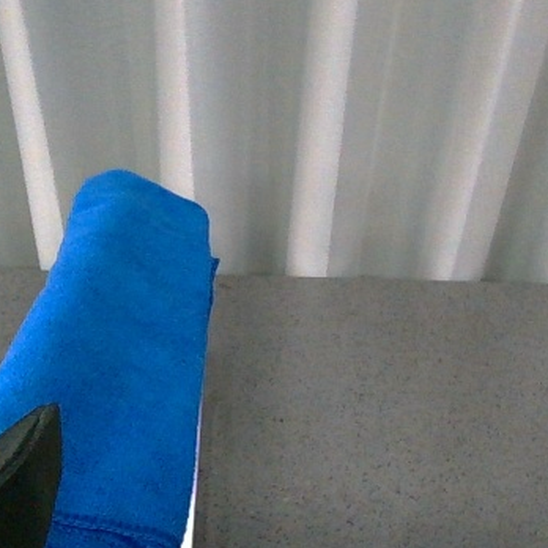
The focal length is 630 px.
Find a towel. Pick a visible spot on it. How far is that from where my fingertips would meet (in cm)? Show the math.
Where the fingertips would meet: at (311, 431), depth ≈ 10.2 cm
Towel: at (123, 369), depth ≈ 33.2 cm
Forward = object depth - fingertip depth = 33.2 - 10.2 = 23.0 cm
Right of the fingertips ≈ -7.9 cm
Down from the fingertips ≈ 1.6 cm
Total distance = √(forward² + right² + down²) = √(23.0² + (-7.9)² + 1.6²) = 24.4 cm
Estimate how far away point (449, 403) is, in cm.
53.3
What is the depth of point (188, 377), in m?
0.352
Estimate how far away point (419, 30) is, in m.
0.582
